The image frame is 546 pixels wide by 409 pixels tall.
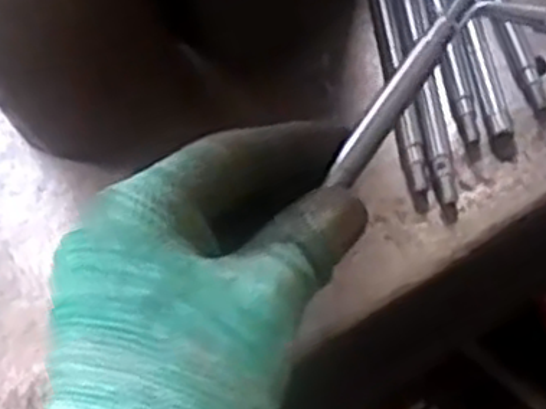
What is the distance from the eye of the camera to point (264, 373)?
29.5 cm

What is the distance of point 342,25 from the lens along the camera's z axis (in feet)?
1.599

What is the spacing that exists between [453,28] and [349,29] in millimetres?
159

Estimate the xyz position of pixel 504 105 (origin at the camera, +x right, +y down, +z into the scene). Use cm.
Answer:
(11.0, -4.7, 44.0)

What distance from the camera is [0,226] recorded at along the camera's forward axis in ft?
1.526

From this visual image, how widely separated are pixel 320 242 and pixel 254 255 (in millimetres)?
25

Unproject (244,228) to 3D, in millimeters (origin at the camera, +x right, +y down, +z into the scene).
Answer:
(-9, 8, 324)

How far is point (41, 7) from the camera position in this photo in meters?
0.385

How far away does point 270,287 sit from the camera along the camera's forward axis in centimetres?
30.0

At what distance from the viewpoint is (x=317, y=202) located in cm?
32.7

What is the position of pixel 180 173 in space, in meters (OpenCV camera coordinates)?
(-0.029, -0.010, 0.313)

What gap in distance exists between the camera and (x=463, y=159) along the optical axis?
1.456ft

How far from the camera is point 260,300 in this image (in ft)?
0.972

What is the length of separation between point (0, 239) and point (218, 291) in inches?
7.88

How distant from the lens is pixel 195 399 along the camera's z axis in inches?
11.12

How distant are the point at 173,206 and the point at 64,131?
171mm

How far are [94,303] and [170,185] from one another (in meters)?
0.043
